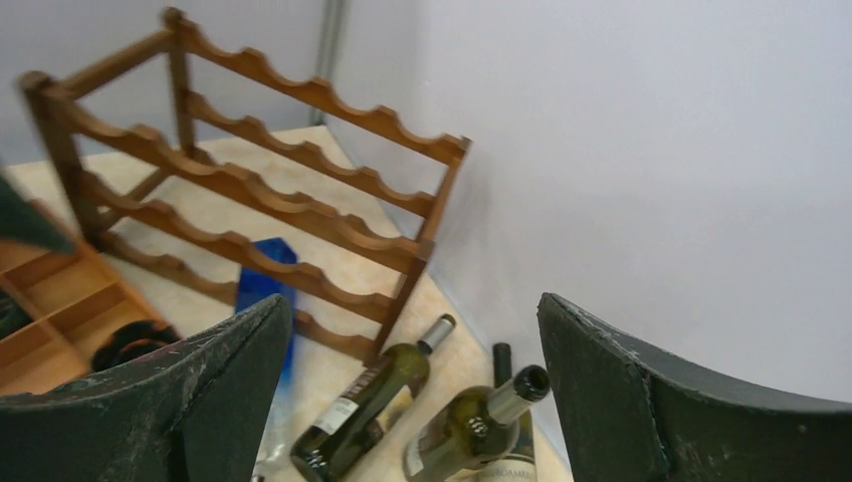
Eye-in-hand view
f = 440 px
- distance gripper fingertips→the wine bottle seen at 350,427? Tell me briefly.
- Looks like 40.9 cm.
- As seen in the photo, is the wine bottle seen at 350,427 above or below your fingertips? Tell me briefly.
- In the photo, the wine bottle seen at 350,427 is below the fingertips.
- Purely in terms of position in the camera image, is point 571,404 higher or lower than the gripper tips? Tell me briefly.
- Point 571,404 is lower in the camera image.
